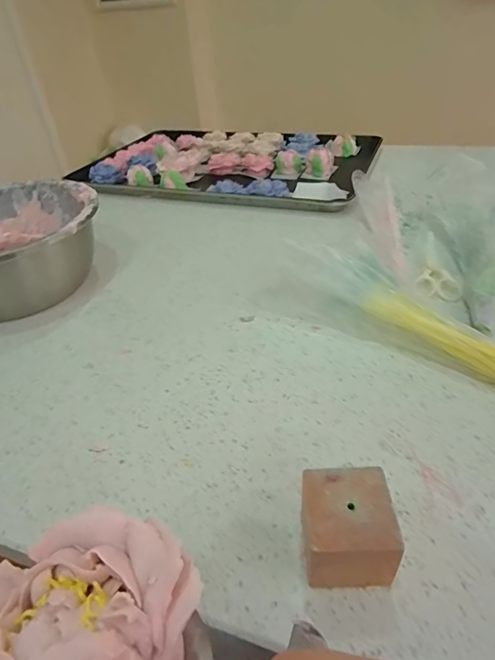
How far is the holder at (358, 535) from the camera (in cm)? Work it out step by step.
Edge pixels: (352, 467), (352, 587)
Physical span ≈ 7.4 cm
Span in pixels = 587 − 467 = 120 px
Focal length ≈ 410 px
Distance from the camera = focal length × physical span ÷ span in pixels = 410 × 7.4 ÷ 120 = 25.3 cm
